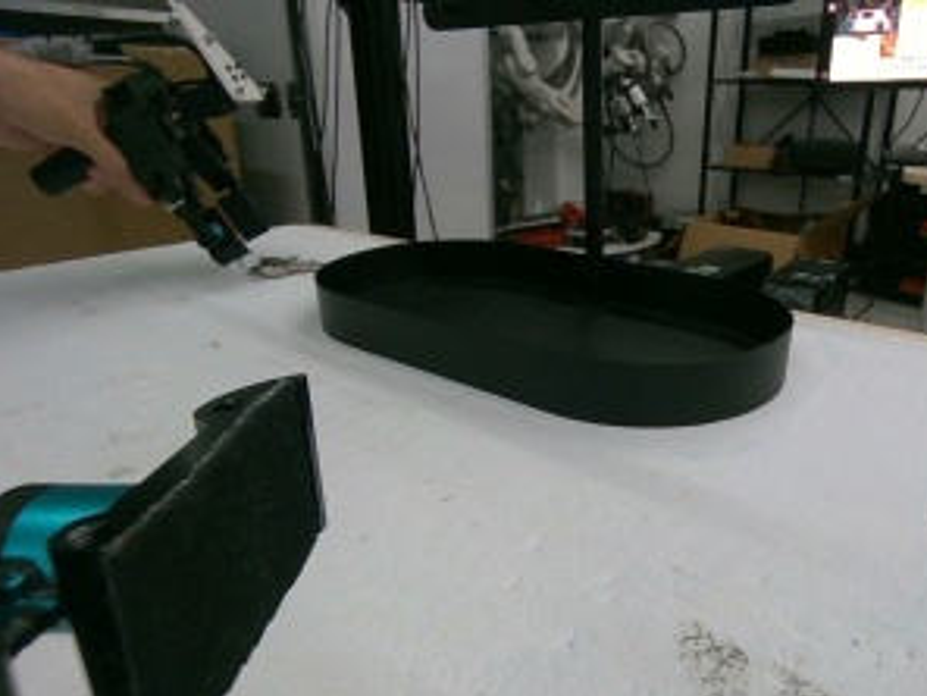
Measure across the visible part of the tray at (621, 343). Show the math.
Actual size ≈ 25.0 cm
Opposite edges: (321, 293), (784, 370)
Apparent size = sqrt((784 - 321)^2 + (370 - 293)^2) = 469 px
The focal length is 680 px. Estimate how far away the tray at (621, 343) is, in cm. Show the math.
Depth = focal length * actual size / apparent size = 680 * 25.0 / 469 = 36.2 cm
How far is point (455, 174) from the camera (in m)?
2.30
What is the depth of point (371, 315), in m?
0.36
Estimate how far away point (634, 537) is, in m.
0.22
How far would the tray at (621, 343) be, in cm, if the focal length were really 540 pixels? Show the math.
Depth = focal length * actual size / apparent size = 540 * 25.0 / 469 = 28.8 cm
